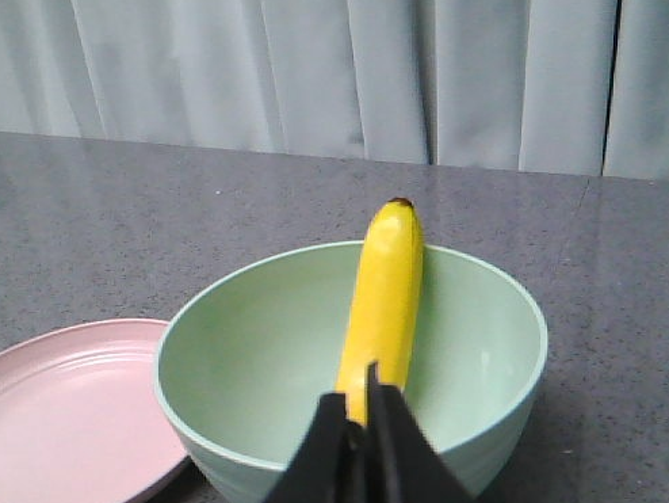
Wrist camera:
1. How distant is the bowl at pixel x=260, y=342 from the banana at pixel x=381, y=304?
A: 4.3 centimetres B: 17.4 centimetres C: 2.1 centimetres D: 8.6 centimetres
D
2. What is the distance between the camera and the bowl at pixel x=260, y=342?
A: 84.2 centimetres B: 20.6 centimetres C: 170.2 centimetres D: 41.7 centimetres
D
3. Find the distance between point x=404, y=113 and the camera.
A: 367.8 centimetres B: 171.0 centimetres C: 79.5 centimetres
C
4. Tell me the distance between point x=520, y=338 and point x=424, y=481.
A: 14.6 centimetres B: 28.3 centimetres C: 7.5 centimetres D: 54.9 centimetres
B
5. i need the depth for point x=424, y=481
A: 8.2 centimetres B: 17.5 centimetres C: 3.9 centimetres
A
